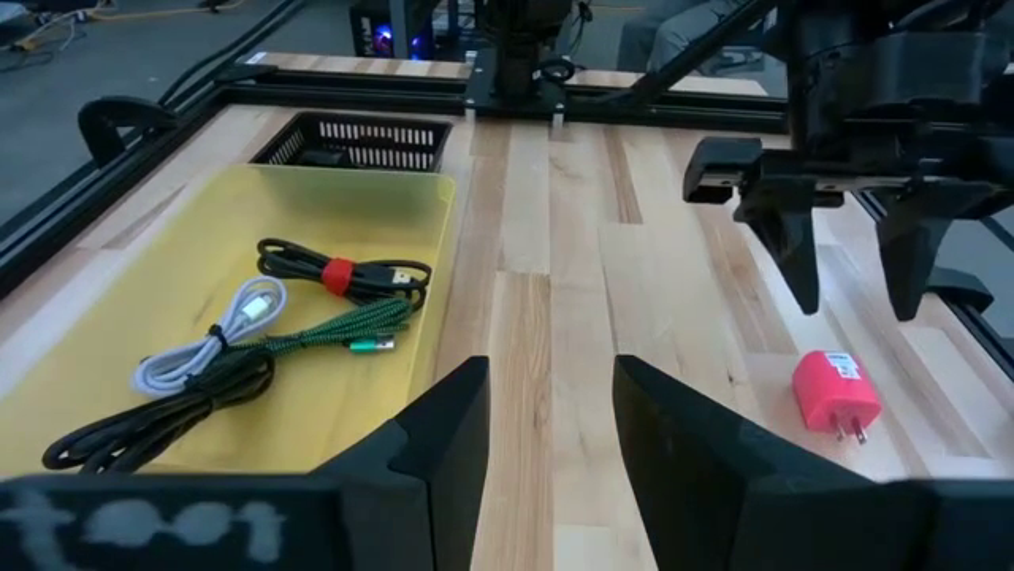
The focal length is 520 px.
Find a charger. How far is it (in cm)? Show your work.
Position in the image: (832, 387)
Opposite edges: (825, 432), (848, 353)
Size in the image = √((848 − 825)² + (432 − 353)²) = 82 px
Physical size ≈ 5.1 cm
Distance = focal length × physical size ÷ size in the image = 520 × 5.1 ÷ 82 = 32.3 cm
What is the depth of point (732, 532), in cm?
6.1
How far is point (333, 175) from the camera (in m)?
0.400
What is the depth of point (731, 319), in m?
0.387
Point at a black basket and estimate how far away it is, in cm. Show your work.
Position in the image: (325, 140)
Opposite edges: (274, 137), (442, 146)
Size in the image = √((442 − 274)² + (146 − 137)²) = 168 px
Physical size ≈ 14.8 cm
Distance = focal length × physical size ÷ size in the image = 520 × 14.8 ÷ 168 = 45.8 cm
